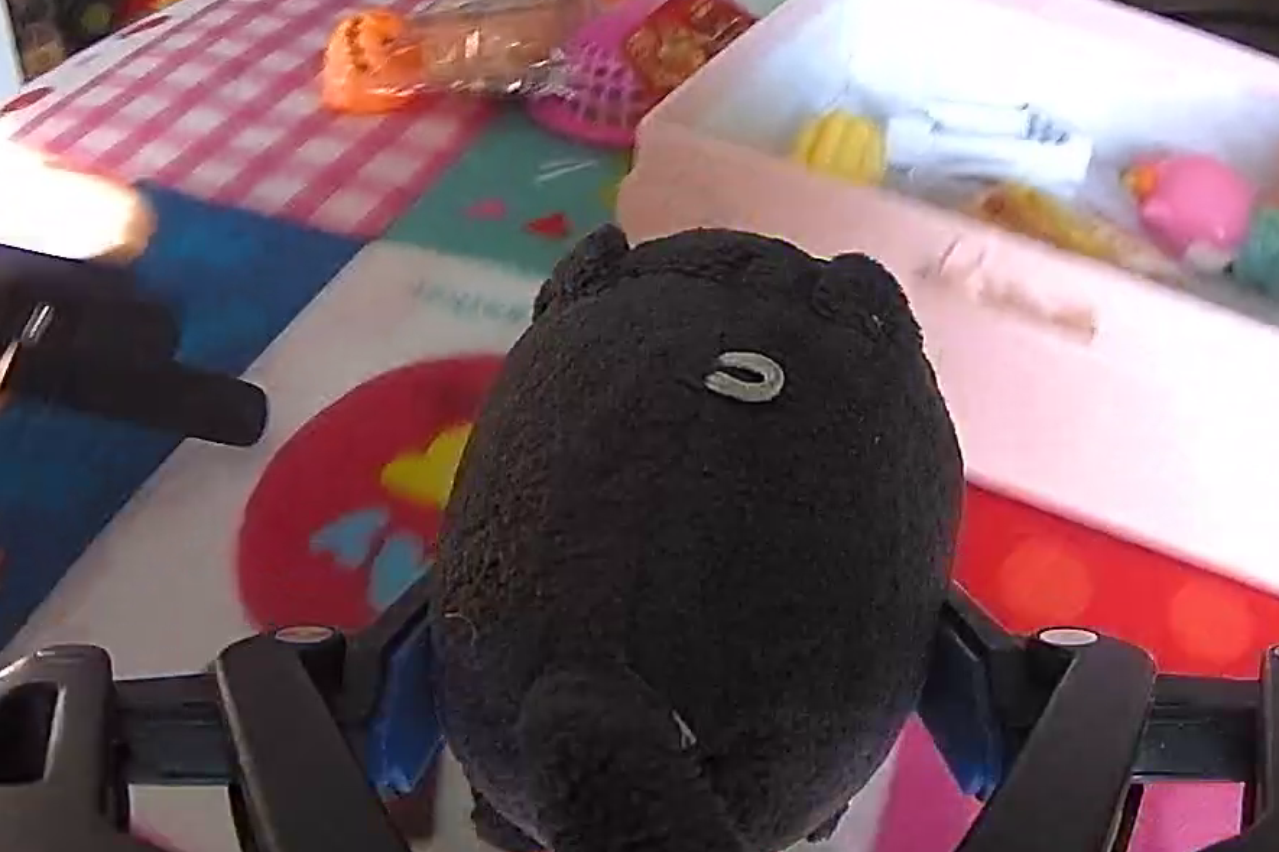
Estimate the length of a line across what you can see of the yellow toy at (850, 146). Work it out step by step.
Physical size ≈ 2.8 cm
Edges: (799, 130), (884, 158)
Size in pixels = sqrt((884 - 799)^2 + (158 - 130)^2) = 89 px
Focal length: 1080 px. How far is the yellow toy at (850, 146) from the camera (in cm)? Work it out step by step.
Depth = focal length * physical size / size in pixels = 1080 * 2.8 / 89 = 34.0 cm
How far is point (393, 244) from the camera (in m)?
0.34
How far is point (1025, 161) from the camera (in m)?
0.36
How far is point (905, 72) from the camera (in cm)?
40.9
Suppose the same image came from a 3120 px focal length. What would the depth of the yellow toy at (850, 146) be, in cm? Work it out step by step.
Depth = focal length * physical size / size in pixels = 3120 * 2.8 / 89 = 98.2 cm
